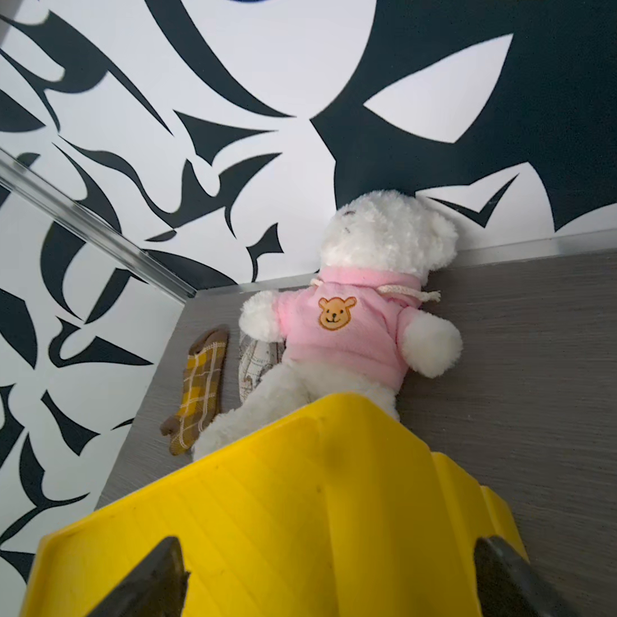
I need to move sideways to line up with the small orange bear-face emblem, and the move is 0.3 inches to the left.
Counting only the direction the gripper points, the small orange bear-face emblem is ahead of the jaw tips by 9.9 inches.
